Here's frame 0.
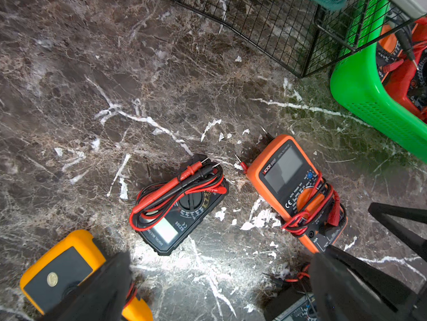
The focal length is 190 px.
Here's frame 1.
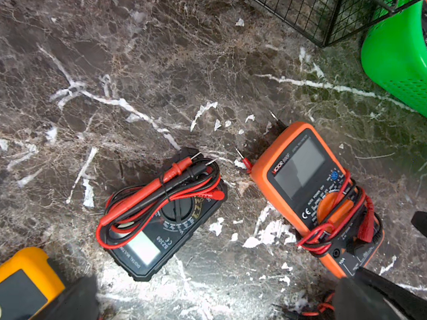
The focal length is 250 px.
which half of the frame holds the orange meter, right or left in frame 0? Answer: Right.
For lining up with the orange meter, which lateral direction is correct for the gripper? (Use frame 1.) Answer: Right.
